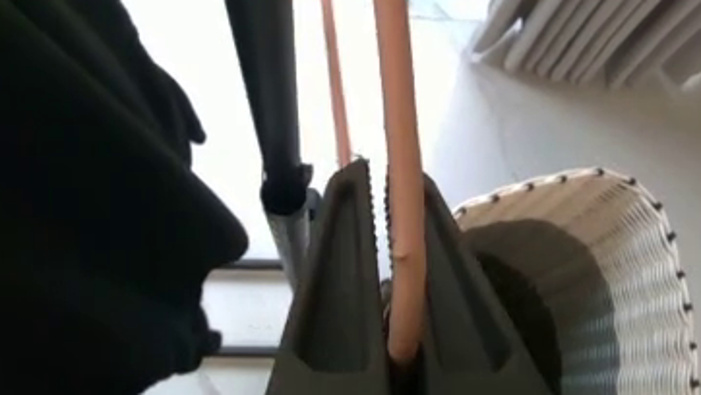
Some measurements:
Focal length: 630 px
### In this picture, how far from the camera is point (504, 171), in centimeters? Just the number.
105.4

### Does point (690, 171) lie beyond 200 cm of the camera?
no

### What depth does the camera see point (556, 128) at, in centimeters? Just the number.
107.2

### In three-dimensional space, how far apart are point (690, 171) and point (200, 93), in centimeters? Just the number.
82.1

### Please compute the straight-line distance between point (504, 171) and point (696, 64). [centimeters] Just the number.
34.4

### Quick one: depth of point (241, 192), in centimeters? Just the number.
99.5

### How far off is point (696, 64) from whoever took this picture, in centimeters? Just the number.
102.1

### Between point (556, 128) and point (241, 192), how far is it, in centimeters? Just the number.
53.8

